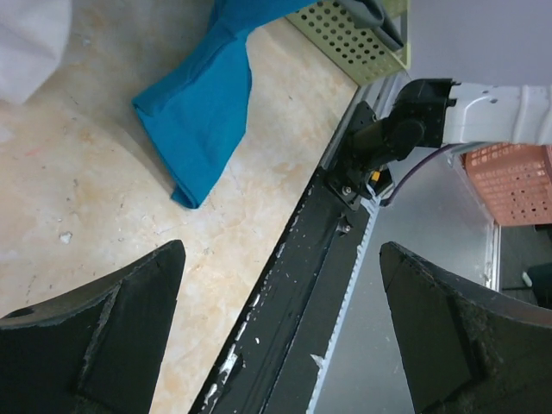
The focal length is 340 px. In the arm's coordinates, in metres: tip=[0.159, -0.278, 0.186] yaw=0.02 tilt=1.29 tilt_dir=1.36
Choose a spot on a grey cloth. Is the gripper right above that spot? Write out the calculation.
Grey cloth: at (368, 15)
Where the gripper would land: (154, 285)
Gap right in the picture ≈ 0.196 m
Gap up in the picture ≈ 0.342 m
Picture right, in the arm's axes = (cos(yaw), sin(yaw)) = (cos(0.02), sin(0.02)) = (1.000, 0.020)
Picture up, in the arm's axes = (-sin(yaw), cos(yaw)) = (-0.020, 1.000)
Move = gap right × picture right + gap up × picture up = 0.196 × (1.000, 0.020) + 0.342 × (-0.020, 1.000) = (0.189, 0.346) m
Target = tip + move = (0.159, -0.278) + (0.189, 0.346) = (0.348, 0.068) m
Distance to move = √(0.189² + 0.346²) = 0.394 m
Lined up (within 0.02 m)? 0.394 ≥ 0.02, so no
